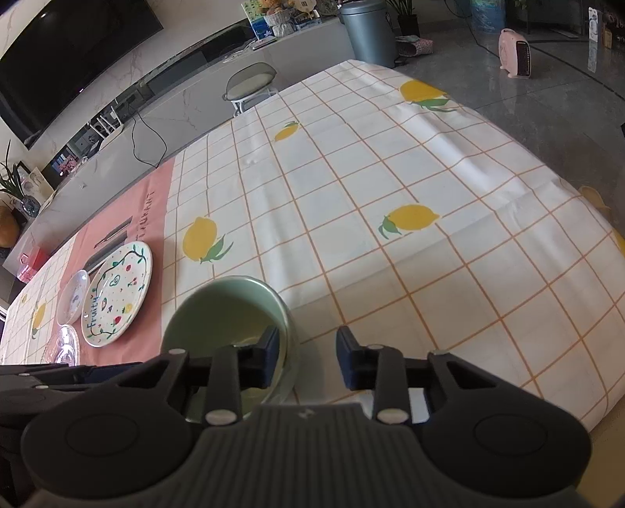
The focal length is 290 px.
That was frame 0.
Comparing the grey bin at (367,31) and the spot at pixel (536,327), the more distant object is the grey bin at (367,31).
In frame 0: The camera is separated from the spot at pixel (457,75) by 1073 mm.
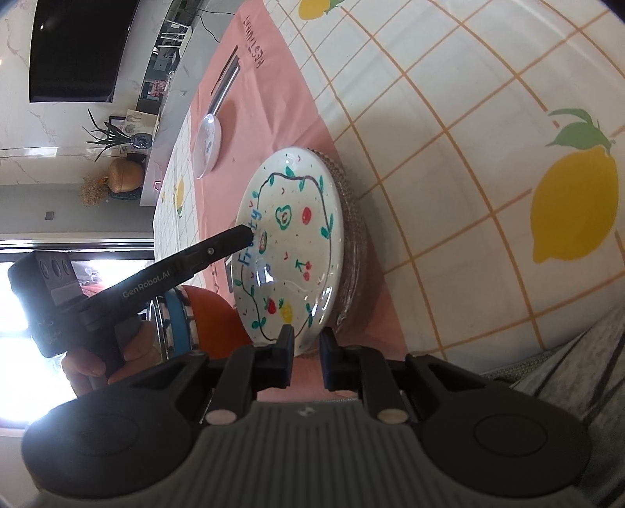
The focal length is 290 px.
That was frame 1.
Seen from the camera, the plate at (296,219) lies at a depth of 170 mm.
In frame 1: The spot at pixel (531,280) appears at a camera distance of 95 mm.
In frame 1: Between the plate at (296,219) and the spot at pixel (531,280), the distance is 129 mm.
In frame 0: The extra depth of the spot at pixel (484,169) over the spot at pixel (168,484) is 194 mm.
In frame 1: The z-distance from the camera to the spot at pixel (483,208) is 113 mm.
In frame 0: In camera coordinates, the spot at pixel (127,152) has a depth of 1398 mm.
